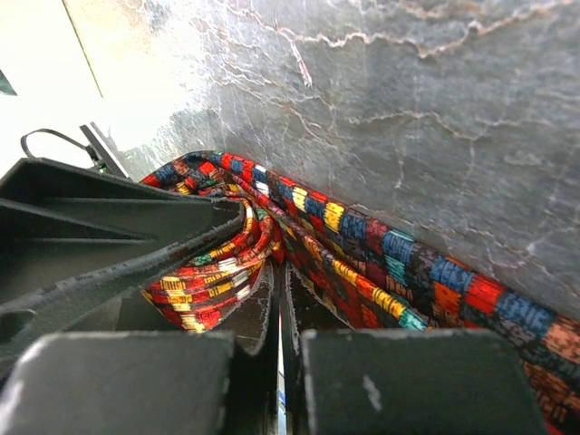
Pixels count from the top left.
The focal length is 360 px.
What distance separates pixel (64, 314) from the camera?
9.7 centimeters
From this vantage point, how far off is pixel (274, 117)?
10.4 centimeters
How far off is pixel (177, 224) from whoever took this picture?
12.6 centimeters
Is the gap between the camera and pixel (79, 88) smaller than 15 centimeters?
no
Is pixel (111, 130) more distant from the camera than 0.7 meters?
no
